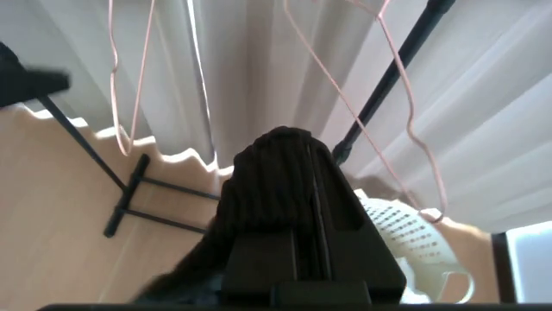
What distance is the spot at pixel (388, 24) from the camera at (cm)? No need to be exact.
59 cm
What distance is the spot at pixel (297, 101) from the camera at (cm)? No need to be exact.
93 cm
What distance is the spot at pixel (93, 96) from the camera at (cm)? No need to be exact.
118 cm
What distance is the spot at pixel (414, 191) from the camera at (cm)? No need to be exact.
122 cm
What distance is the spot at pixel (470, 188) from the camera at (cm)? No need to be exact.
109 cm
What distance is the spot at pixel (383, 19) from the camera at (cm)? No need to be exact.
57 cm
